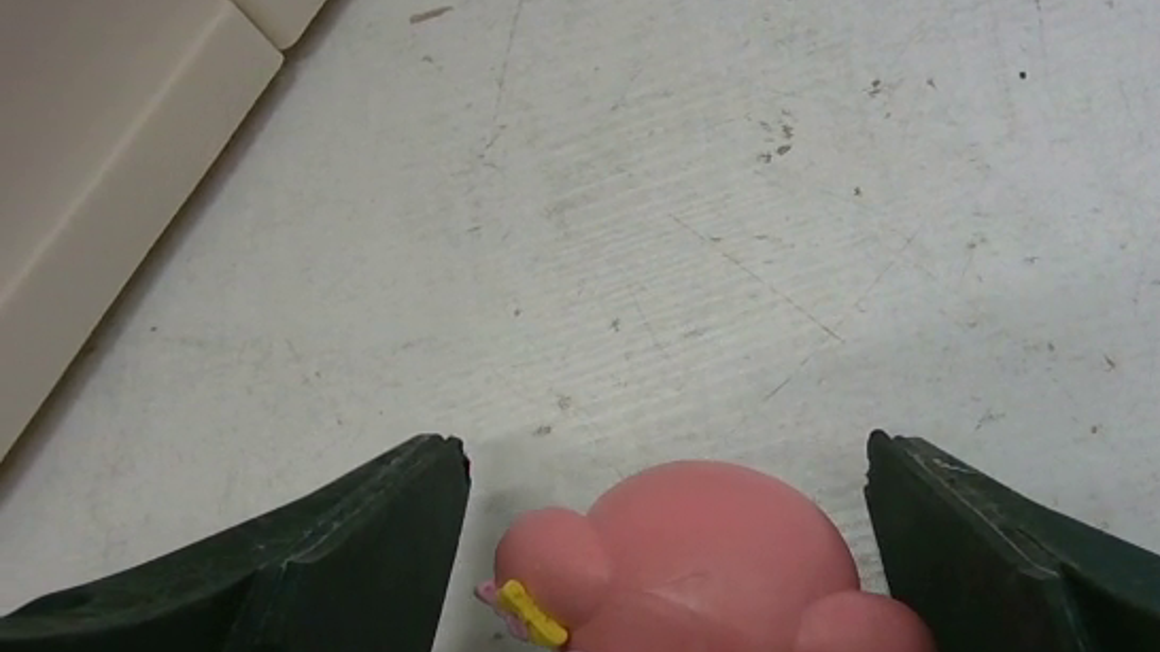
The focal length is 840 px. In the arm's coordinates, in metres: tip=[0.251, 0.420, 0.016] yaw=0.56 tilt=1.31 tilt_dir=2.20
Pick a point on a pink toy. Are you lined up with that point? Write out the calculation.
Pink toy: at (706, 619)
Spot straight below the gripper: (676, 445)
Error right in the picture: about 0.015 m
Error up in the picture: about -0.036 m
Picture right, in the arm's axes = (cos(yaw), sin(yaw)) = (cos(0.56), sin(0.56)) = (0.847, 0.531)
Picture up, in the arm's axes = (-sin(yaw), cos(yaw)) = (-0.531, 0.847)
Move = error right * picture right + error up * picture up = 0.015 * (0.847, 0.531) + (-0.036) * (-0.531, 0.847) = (0.032, -0.023) m
Goal = tip + move = (0.251, 0.420) + (0.032, -0.023) = (0.283, 0.397) m
Length of the move = sqrt(0.032^2 + (-0.023)^2) = 0.039 m
Lined up (within 0.02 m)? 0.039 >= 0.02, so no
